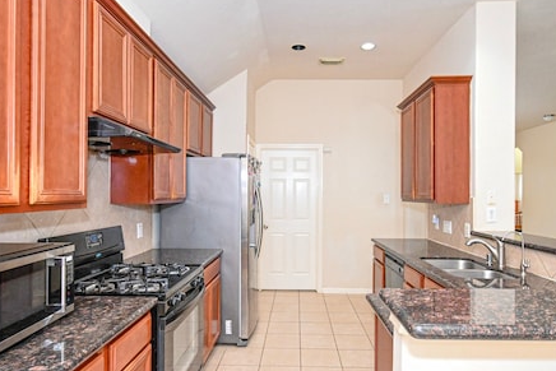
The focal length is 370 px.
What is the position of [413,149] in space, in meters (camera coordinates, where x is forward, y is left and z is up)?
(3.48, -1.31, 0.34)

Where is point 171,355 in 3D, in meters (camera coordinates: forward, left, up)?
(1.86, 0.54, -0.87)

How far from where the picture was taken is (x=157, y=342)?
1753 millimetres

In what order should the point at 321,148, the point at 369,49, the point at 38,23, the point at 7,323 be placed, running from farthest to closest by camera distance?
the point at 321,148
the point at 369,49
the point at 38,23
the point at 7,323

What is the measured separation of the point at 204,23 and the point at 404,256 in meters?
2.46

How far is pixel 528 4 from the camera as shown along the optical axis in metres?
2.88

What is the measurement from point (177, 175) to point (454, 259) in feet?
7.49

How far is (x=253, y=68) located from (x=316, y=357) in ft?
10.4

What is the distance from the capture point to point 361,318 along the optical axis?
4005mm

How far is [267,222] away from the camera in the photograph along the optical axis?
5061 mm

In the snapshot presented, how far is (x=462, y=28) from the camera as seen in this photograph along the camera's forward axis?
3109mm

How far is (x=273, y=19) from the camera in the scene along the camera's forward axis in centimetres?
334

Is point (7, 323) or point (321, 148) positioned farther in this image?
point (321, 148)

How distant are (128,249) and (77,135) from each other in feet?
4.69

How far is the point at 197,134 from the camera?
3.49 m

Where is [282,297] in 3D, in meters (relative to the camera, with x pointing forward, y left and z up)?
(4.77, -0.07, -1.48)

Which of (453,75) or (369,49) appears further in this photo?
(369,49)

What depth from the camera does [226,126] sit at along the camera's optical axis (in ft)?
14.0

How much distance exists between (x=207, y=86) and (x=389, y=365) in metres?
3.47

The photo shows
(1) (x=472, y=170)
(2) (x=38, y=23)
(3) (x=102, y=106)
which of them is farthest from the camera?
(1) (x=472, y=170)

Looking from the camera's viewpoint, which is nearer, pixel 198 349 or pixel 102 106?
pixel 102 106

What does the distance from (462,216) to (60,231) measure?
2.95 m

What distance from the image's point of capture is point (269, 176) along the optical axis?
507 cm
